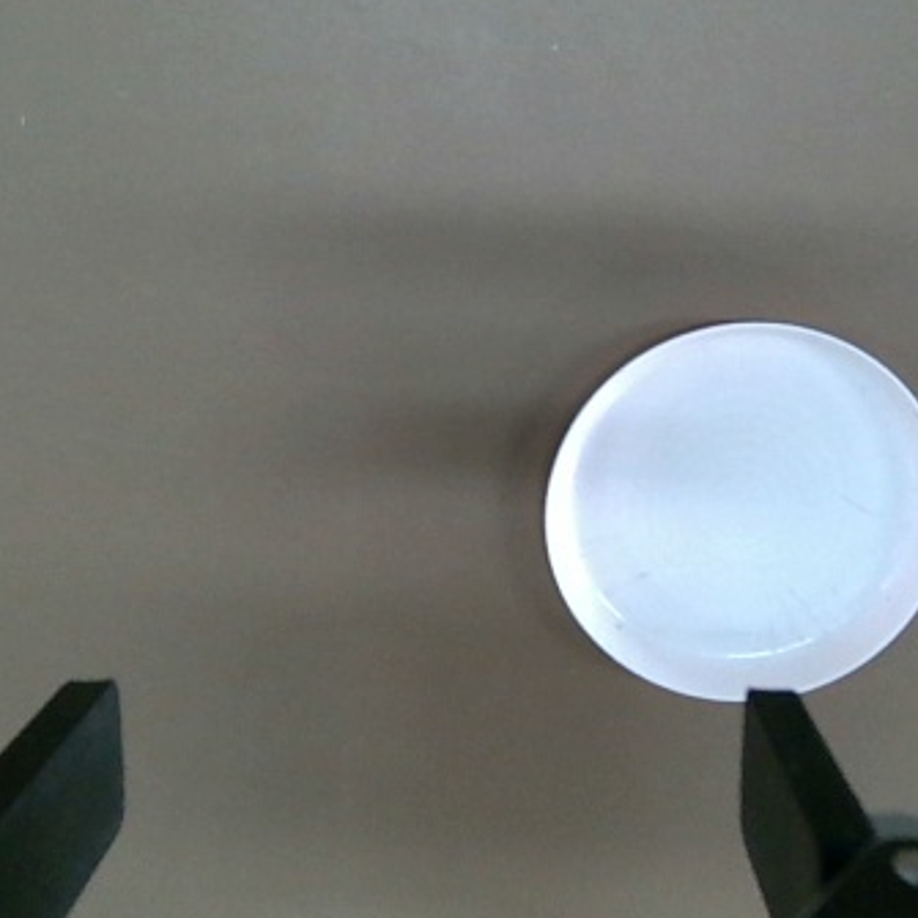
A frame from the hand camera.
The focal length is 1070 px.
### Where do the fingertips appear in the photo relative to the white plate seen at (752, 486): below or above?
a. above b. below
b

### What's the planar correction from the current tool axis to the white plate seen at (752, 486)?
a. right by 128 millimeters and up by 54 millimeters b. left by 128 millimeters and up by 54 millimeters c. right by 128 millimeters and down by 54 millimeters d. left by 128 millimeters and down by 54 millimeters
c

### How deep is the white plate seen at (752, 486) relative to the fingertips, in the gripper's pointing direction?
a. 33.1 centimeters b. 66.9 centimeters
a

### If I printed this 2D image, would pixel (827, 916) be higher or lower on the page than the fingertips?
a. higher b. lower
b

